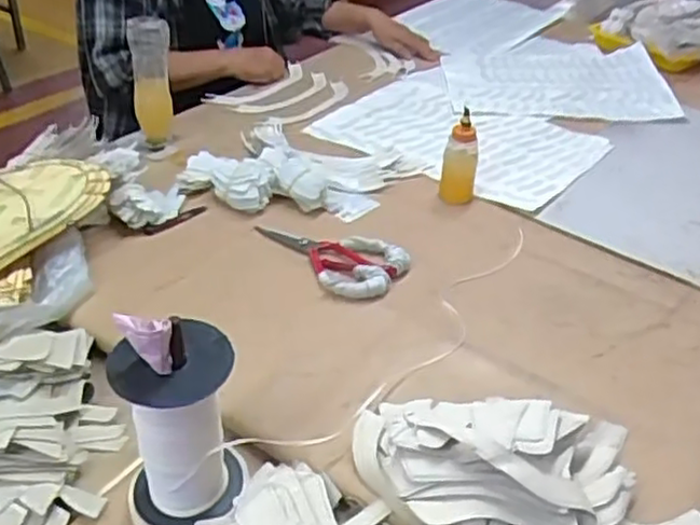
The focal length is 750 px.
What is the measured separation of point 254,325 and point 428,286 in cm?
22.5

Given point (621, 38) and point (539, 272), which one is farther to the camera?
point (621, 38)

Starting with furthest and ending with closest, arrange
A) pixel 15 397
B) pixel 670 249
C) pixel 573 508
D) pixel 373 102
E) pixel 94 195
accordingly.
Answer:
pixel 373 102, pixel 670 249, pixel 94 195, pixel 15 397, pixel 573 508

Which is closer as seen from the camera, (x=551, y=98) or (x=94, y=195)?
(x=94, y=195)

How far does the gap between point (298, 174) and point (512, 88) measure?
1.969 feet

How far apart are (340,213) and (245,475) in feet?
1.47

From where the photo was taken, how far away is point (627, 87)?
1.44 metres

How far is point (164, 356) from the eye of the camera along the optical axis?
58.1cm

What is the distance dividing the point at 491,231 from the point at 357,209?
7.64 inches

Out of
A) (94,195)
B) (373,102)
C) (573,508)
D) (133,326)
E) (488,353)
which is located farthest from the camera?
(373,102)

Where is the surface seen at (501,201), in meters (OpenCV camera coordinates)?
(0.228, -0.093, 1.113)

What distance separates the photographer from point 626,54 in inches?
60.50

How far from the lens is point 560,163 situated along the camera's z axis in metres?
1.21

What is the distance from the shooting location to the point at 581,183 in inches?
45.42

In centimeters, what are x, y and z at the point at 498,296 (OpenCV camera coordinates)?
(18.7, 4.2, 93.0)

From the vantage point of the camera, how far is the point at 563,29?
1.72 meters

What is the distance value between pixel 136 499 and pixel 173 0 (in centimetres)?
95.2

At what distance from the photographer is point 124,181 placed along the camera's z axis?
39.36 inches

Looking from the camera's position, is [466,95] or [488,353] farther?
[466,95]

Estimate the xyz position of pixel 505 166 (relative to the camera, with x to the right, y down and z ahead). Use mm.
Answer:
(251, -155, 1191)

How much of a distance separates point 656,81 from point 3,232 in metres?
1.19

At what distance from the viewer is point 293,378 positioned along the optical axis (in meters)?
0.80

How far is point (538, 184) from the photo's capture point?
1.15 meters
